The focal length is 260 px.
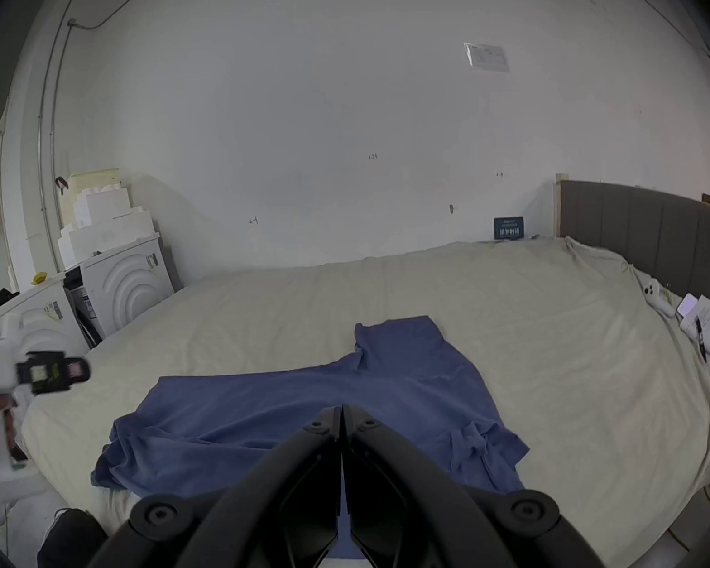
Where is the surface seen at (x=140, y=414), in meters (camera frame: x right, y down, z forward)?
(-0.429, 0.256, 0.349)

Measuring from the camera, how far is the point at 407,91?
0.977 metres

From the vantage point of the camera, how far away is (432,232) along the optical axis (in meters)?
1.202

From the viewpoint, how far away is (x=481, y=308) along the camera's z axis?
57.3 cm

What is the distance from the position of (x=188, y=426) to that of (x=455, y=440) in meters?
0.414

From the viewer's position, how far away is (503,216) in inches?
45.01

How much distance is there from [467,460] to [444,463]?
0.027m

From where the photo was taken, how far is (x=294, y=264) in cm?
127.3

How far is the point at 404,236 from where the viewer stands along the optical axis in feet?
3.996

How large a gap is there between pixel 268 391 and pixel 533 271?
817 mm

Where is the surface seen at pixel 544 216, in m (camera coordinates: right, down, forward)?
(1.011, -0.370, 1.111)

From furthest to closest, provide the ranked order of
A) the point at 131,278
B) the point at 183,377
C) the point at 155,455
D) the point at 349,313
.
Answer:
the point at 131,278, the point at 349,313, the point at 183,377, the point at 155,455

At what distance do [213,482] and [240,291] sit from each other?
0.814m

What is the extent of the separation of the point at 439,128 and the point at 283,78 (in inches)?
31.15

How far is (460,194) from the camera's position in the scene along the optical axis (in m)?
1.130

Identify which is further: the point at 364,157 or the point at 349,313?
the point at 364,157

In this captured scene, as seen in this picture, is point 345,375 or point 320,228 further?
point 320,228

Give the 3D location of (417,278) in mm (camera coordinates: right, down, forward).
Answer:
(202, -18, 821)

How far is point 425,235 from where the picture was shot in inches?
47.64

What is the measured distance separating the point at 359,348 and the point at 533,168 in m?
1.280

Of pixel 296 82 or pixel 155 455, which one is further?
pixel 296 82

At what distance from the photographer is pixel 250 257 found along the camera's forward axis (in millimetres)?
1317

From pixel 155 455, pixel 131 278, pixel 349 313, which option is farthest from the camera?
pixel 131 278
